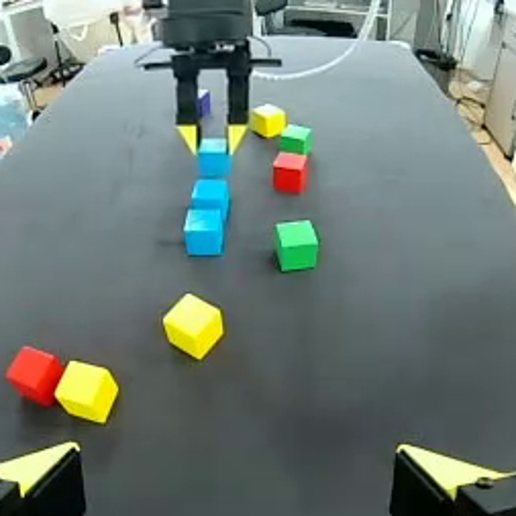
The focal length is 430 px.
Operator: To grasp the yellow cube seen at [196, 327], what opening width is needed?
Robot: 40 mm
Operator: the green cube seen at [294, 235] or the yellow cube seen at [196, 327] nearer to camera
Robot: the yellow cube
